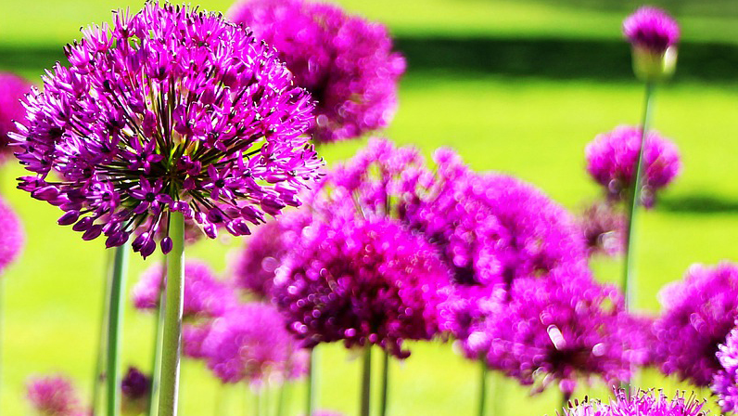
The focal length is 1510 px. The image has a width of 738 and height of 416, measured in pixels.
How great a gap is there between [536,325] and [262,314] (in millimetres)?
1002

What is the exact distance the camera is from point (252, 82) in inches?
55.5

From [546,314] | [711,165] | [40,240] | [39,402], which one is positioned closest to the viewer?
[546,314]

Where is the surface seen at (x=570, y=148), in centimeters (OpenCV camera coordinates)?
(172, -52, 1304)

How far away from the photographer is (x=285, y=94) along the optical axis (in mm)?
1427

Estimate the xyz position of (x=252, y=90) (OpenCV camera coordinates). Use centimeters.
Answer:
(-11, -11, 140)

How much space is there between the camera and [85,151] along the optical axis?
54.4 inches

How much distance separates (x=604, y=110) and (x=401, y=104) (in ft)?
6.59

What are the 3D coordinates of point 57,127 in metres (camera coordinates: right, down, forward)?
(-0.30, -0.08, 1.43)

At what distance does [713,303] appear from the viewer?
6.98 feet

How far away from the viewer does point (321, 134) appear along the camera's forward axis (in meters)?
2.19

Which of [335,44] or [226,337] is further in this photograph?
[226,337]

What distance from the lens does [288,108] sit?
1.43 meters

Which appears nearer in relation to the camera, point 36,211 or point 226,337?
point 226,337

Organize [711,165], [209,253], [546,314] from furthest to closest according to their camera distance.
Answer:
[711,165]
[209,253]
[546,314]

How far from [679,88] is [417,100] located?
305 centimetres

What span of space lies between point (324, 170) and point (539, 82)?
15158 millimetres

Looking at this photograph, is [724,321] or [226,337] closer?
[724,321]

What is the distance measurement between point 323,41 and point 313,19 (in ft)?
0.16

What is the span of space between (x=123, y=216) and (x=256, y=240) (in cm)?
142

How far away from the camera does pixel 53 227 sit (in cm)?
1054

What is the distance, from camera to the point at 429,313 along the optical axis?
173 centimetres

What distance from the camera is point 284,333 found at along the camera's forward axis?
2.91m
